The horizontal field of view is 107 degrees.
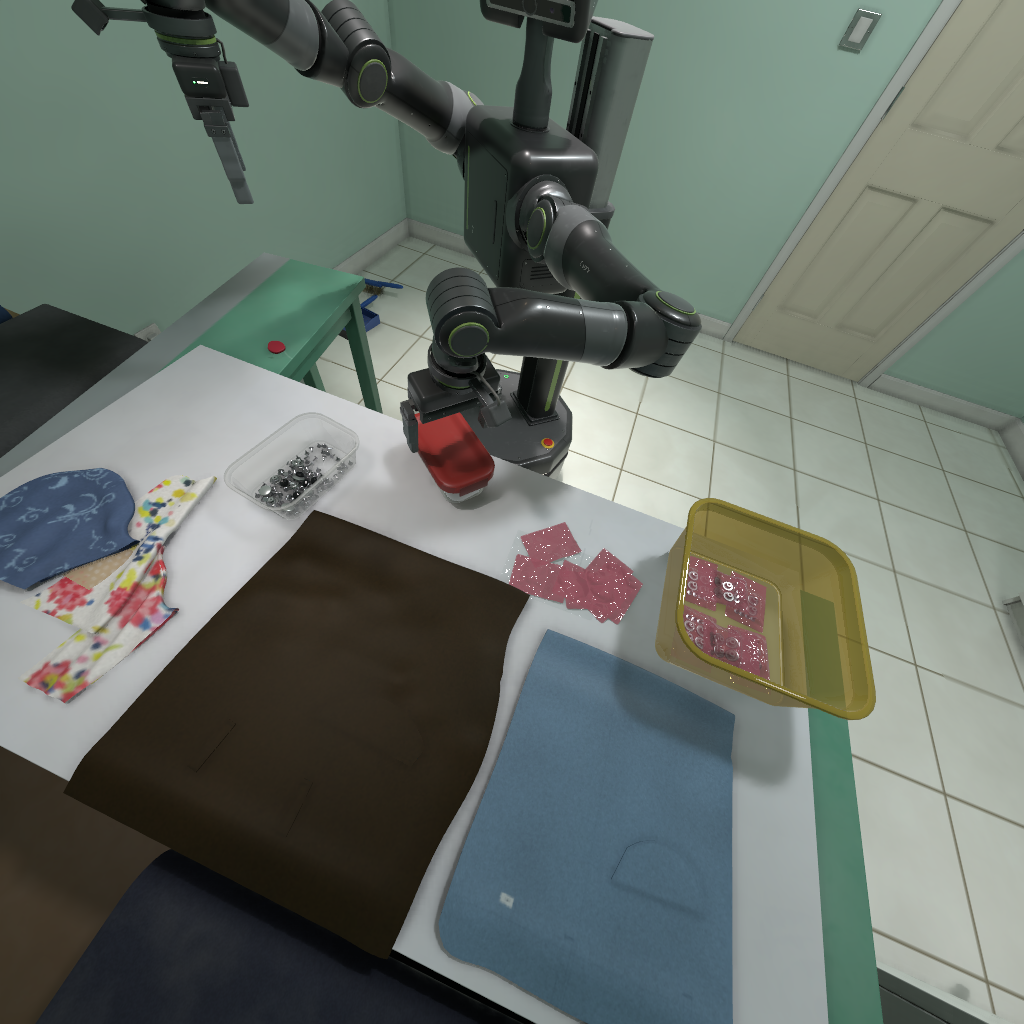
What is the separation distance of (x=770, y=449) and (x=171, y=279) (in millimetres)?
2636

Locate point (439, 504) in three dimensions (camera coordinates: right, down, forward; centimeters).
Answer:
(-12.0, -1.2, 63.1)

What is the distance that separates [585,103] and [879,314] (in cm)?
224.4

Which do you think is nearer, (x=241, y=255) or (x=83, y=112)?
(x=83, y=112)

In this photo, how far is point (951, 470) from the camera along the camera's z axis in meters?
1.994

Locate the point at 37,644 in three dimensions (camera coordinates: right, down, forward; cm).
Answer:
(-56.7, 15.8, 45.4)

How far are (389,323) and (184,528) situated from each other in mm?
1826

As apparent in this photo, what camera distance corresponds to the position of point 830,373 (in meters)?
2.346

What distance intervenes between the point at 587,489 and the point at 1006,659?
168.8 centimetres

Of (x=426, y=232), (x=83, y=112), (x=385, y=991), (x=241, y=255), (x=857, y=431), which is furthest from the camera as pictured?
(x=426, y=232)

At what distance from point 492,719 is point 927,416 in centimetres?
314.1

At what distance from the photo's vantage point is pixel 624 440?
179.8 centimetres

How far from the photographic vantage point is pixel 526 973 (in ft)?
1.177

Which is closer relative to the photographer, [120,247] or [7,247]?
[7,247]

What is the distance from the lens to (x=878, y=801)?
3.687ft

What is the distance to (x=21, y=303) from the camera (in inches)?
41.83

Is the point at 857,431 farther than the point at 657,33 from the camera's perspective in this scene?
Yes

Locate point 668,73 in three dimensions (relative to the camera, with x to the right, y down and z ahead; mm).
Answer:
(683, -1914, 1658)

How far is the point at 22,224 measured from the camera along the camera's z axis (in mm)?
1012

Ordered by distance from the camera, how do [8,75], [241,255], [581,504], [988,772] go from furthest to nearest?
1. [241,255]
2. [988,772]
3. [8,75]
4. [581,504]

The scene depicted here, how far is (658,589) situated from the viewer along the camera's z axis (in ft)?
1.965

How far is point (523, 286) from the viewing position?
87.2 centimetres

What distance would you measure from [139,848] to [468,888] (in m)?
0.440
